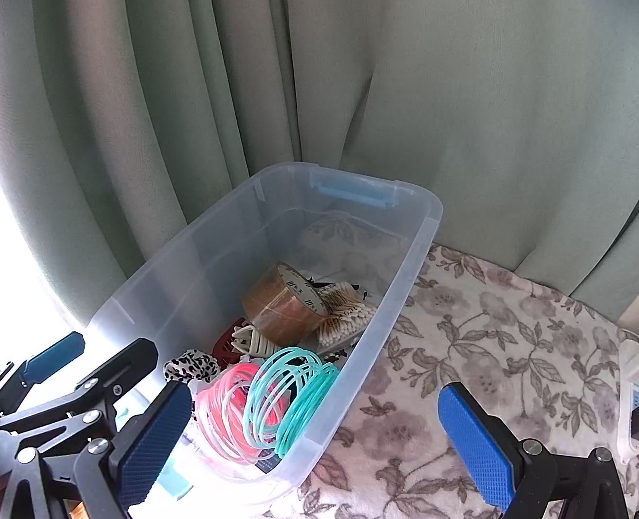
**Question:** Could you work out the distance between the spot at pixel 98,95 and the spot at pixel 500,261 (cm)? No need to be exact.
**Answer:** 51

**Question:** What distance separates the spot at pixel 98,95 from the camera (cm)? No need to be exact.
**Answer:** 15

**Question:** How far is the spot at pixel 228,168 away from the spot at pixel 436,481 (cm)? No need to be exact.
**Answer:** 43

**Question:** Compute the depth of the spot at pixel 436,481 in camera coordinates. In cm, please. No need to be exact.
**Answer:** 21

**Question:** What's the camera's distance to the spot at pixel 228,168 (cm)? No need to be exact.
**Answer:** 36

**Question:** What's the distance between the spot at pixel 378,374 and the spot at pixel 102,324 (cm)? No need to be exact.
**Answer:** 28

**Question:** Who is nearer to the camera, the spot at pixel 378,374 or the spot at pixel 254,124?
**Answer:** spot at pixel 378,374

